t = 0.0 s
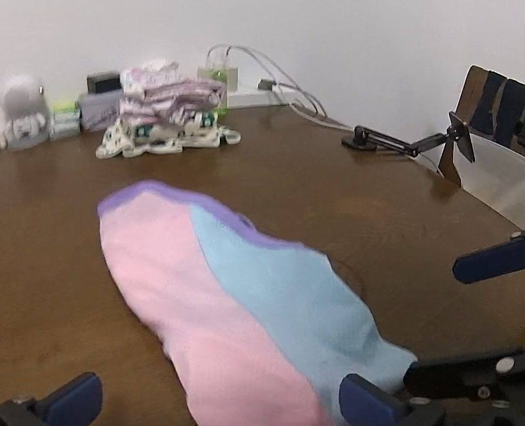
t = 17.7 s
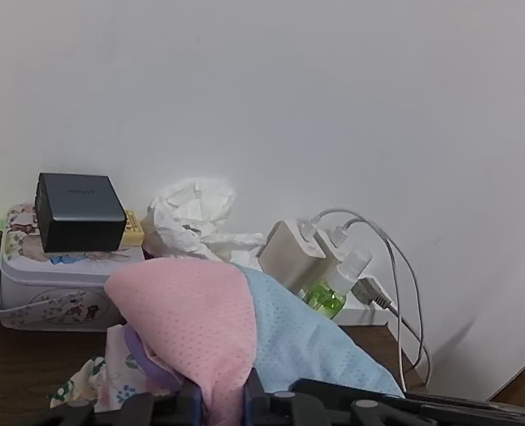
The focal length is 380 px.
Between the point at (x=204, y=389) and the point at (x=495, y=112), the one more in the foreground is the point at (x=204, y=389).
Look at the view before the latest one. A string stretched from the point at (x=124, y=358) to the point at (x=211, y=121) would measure 41.0 cm.
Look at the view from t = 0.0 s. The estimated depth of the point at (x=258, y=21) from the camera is 76.7 cm.
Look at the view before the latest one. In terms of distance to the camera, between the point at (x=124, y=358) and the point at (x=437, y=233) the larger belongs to the point at (x=437, y=233).
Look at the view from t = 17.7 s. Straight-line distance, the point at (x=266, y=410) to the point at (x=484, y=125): 45.6 cm.
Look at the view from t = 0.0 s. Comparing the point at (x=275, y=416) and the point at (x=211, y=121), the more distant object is the point at (x=211, y=121).
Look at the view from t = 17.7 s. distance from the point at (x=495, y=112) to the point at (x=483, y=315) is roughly 67.7 cm
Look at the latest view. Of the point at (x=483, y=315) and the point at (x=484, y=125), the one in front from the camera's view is the point at (x=484, y=125).
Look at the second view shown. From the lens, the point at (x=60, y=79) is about 22.0 cm away.
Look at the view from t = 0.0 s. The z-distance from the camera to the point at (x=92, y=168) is 48.0 cm.
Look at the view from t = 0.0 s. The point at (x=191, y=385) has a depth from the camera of 19.0 cm.
